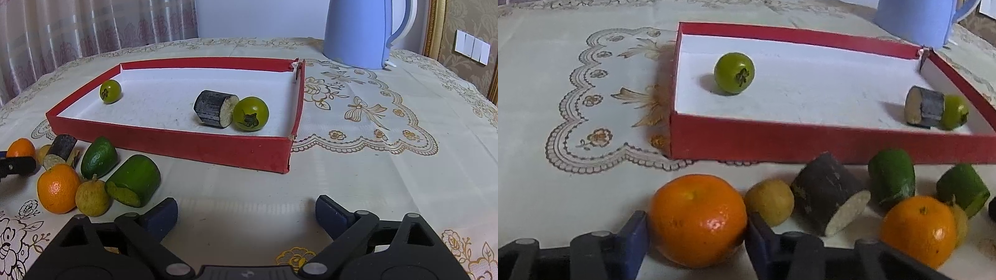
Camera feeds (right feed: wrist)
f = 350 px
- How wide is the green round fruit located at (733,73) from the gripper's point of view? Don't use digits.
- three centimetres
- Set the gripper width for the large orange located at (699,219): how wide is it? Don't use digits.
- four centimetres
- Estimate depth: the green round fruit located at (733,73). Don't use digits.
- twenty-eight centimetres
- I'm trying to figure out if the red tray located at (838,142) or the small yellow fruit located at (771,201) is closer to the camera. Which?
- the small yellow fruit
